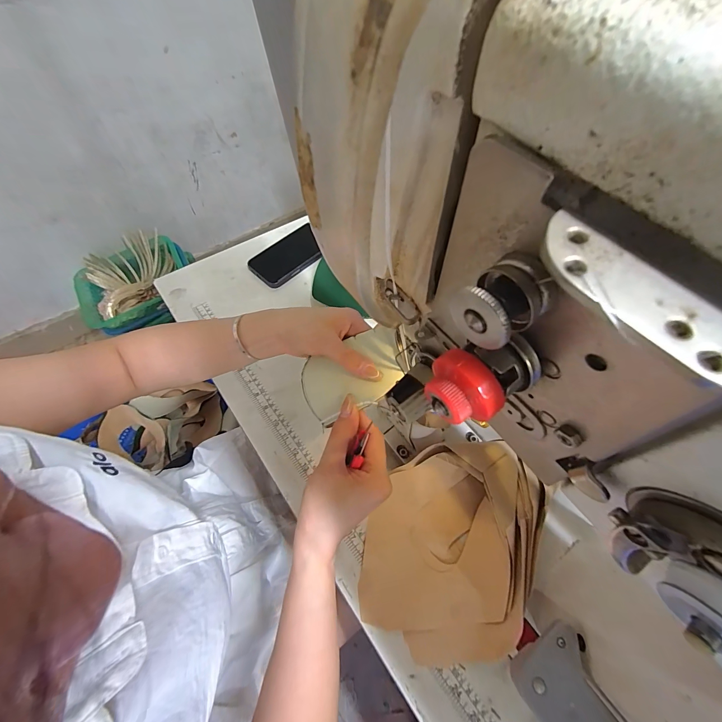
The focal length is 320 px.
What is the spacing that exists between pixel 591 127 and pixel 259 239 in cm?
64.1

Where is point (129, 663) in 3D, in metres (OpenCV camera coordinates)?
(-0.121, 0.158, 0.167)

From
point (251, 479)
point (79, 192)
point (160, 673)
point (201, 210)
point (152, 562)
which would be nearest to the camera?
point (160, 673)

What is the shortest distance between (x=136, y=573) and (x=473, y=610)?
33.2cm

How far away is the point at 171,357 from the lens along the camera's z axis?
364mm

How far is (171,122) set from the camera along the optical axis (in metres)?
1.091

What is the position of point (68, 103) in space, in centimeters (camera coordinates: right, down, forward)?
(-83.6, -73.7, 91.6)

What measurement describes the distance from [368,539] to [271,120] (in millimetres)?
1487

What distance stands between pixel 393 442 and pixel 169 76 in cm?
132.1

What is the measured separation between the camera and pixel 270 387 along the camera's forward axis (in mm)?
481

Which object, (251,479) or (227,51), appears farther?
(227,51)

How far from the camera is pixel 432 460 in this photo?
1.356ft

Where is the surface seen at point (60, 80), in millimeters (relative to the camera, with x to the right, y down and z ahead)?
(-820, -767, 875)

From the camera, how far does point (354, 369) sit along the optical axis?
29.8cm

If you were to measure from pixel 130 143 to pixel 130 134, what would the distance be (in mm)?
27

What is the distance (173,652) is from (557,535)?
0.402 metres

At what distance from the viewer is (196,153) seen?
120.1 cm

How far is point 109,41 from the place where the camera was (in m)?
0.876

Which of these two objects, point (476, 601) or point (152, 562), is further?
point (476, 601)

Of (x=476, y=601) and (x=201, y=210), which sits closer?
(x=476, y=601)

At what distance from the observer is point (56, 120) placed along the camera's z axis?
3.052ft

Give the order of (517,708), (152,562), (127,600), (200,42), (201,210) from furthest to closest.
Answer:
(201,210) → (200,42) → (517,708) → (152,562) → (127,600)

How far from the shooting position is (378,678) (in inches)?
36.48
